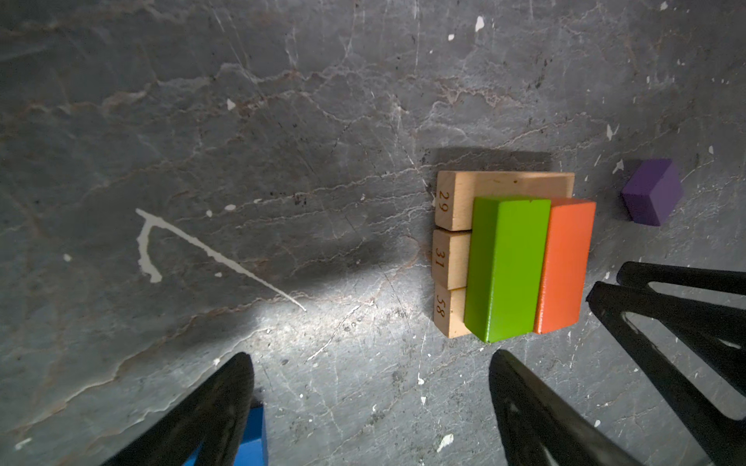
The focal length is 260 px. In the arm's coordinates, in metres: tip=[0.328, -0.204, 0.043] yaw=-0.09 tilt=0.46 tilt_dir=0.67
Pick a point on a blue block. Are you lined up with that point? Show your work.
Blue block: pixel (252, 449)
Going straight down, the gripper lands at: (348, 324)
Offset right in the image ≈ -0.042 m
Offset up in the image ≈ -0.035 m
Image right, in the arm's axes = (cos(yaw), sin(yaw)) = (cos(-0.09), sin(-0.09)) = (0.996, -0.090)
Image up, in the arm's axes = (-sin(yaw), cos(yaw)) = (0.090, 0.996)
Move = offset right × image right + offset up × image up = -0.042 × (0.996, -0.090) + (-0.035) × (0.090, 0.996) = (-0.045, -0.031) m
Goal = tip + move = (0.328, -0.204) + (-0.045, -0.031) = (0.283, -0.235) m
Distance to move = √((-0.045)² + (-0.031)²) = 0.055 m
Lined up (within 0.02 m)? 0.055 ≥ 0.02, so no
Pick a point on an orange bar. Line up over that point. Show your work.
Orange bar: pixel (571, 214)
Going straight down, the gripper lands at: (348, 324)
Offset right in the image ≈ 0.097 m
Offset up in the image ≈ 0.049 m
Image right, in the arm's axes = (cos(yaw), sin(yaw)) = (cos(-0.09), sin(-0.09)) = (0.996, -0.090)
Image up, in the arm's axes = (-sin(yaw), cos(yaw)) = (0.090, 0.996)
Move = offset right × image right + offset up × image up = 0.097 × (0.996, -0.090) + 0.049 × (0.090, 0.996) = (0.101, 0.040) m
Goal = tip + move = (0.328, -0.204) + (0.101, 0.040) = (0.429, -0.164) m
Distance to move = √(0.101² + 0.040²) = 0.109 m
Lined up to begin with (within 0.02 m)? 0.109 ≥ 0.02, so no
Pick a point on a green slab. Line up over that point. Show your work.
Green slab: pixel (511, 220)
Going straight down, the gripper lands at: (348, 324)
Offset right in the image ≈ 0.062 m
Offset up in the image ≈ 0.048 m
Image right, in the arm's axes = (cos(yaw), sin(yaw)) = (cos(-0.09), sin(-0.09)) = (0.996, -0.090)
Image up, in the arm's axes = (-sin(yaw), cos(yaw)) = (0.090, 0.996)
Move = offset right × image right + offset up × image up = 0.062 × (0.996, -0.090) + 0.048 × (0.090, 0.996) = (0.066, 0.042) m
Goal = tip + move = (0.328, -0.204) + (0.066, 0.042) = (0.394, -0.162) m
Distance to move = √(0.066² + 0.042²) = 0.078 m
Lined up to begin with (within 0.02 m)? 0.078 ≥ 0.02, so no
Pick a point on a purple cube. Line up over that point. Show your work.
Purple cube: pixel (651, 193)
Going straight down, the gripper lands at: (348, 324)
Offset right in the image ≈ 0.190 m
Offset up in the image ≈ 0.054 m
Image right, in the arm's axes = (cos(yaw), sin(yaw)) = (cos(-0.09), sin(-0.09)) = (0.996, -0.090)
Image up, in the arm's axes = (-sin(yaw), cos(yaw)) = (0.090, 0.996)
Move = offset right × image right + offset up × image up = 0.190 × (0.996, -0.090) + 0.054 × (0.090, 0.996) = (0.194, 0.037) m
Goal = tip + move = (0.328, -0.204) + (0.194, 0.037) = (0.522, -0.167) m
Distance to move = √(0.194² + 0.037²) = 0.197 m
Lined up to begin with (within 0.02 m)? 0.197 ≥ 0.02, so no
